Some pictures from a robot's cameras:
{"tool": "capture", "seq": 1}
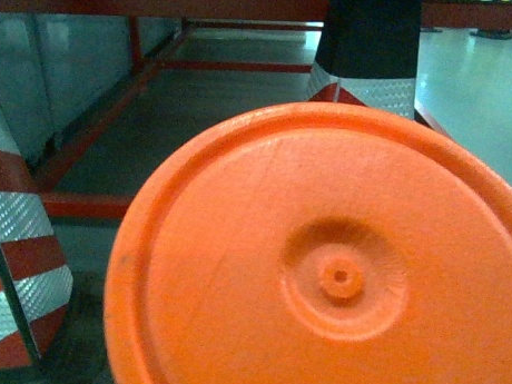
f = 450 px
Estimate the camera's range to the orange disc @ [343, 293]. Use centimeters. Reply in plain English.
6.8 cm, roughly.
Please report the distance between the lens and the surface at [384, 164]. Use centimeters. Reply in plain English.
6.6 cm, roughly.
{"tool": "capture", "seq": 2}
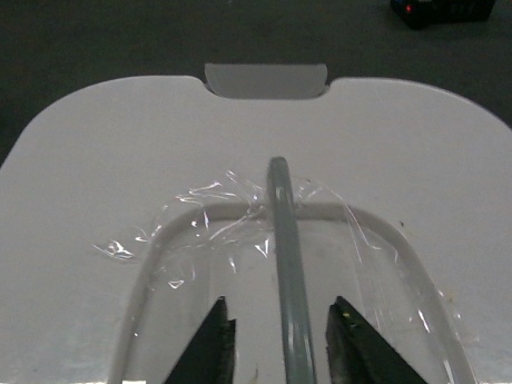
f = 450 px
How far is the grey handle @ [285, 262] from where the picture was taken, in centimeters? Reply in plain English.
Approximately 13.4 cm.
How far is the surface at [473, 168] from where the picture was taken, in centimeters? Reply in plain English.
Depth: 18.8 cm.
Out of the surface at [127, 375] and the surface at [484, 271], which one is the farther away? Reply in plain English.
The surface at [484, 271], by depth.
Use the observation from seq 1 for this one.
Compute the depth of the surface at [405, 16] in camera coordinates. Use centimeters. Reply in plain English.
The depth is 51.5 cm.
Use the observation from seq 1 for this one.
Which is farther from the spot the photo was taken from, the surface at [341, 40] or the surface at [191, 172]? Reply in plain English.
The surface at [341, 40], it's more distant.
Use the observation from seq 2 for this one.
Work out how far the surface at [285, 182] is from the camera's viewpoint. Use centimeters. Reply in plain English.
That's 16.1 cm.
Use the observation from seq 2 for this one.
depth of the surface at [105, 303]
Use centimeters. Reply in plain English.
Approximately 13.2 cm.
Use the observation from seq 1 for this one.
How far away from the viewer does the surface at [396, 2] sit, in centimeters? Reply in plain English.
It's 50.8 cm away.
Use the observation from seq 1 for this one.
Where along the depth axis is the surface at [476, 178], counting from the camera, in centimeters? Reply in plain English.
The camera is 6.5 cm from the surface at [476, 178].
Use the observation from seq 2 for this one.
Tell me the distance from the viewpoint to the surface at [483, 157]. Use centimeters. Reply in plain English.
It's about 19.2 cm away.
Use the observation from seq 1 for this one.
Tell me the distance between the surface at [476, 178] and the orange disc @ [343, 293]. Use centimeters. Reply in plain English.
I'd say 2.5 cm.
